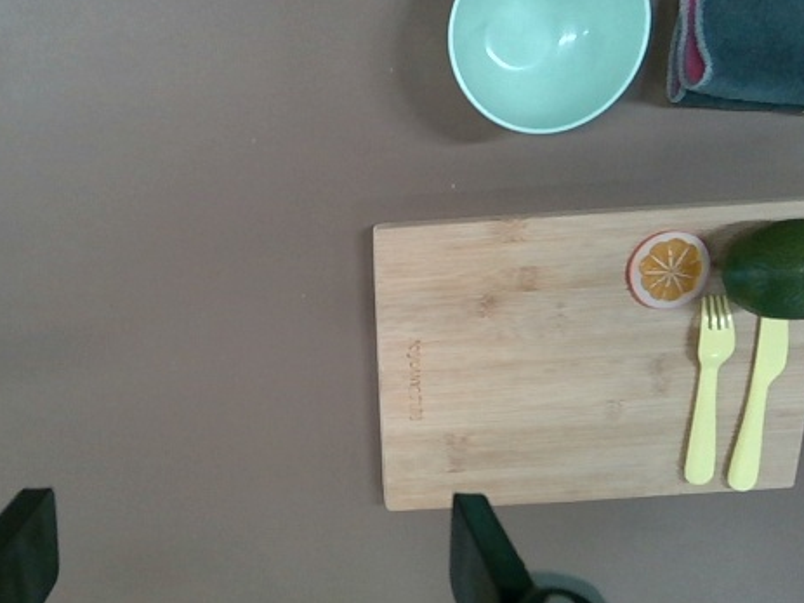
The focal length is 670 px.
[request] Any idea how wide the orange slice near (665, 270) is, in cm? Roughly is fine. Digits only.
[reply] 6
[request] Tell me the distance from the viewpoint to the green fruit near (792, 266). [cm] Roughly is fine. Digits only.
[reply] 42
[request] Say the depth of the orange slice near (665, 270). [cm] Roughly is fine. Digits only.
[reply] 48
